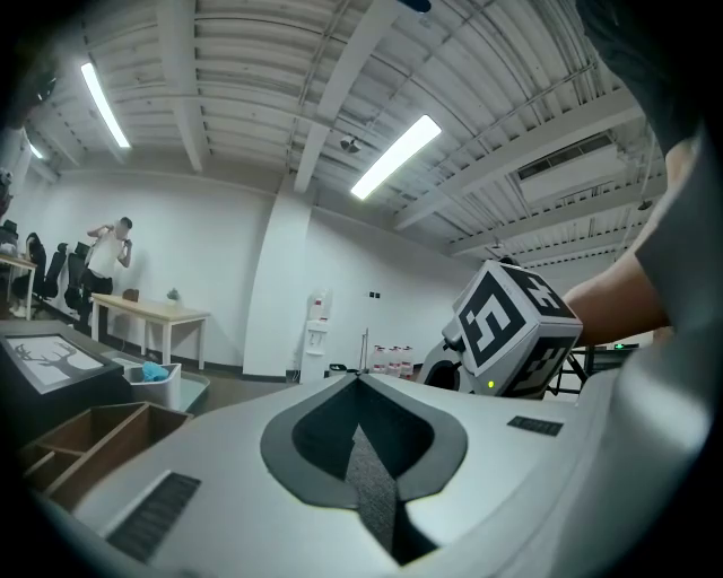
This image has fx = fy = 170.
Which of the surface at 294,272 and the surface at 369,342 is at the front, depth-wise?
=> The surface at 294,272
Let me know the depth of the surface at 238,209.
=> About 2.05 metres
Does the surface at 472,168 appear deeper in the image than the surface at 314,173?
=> No
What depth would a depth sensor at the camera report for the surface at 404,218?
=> About 3.05 metres
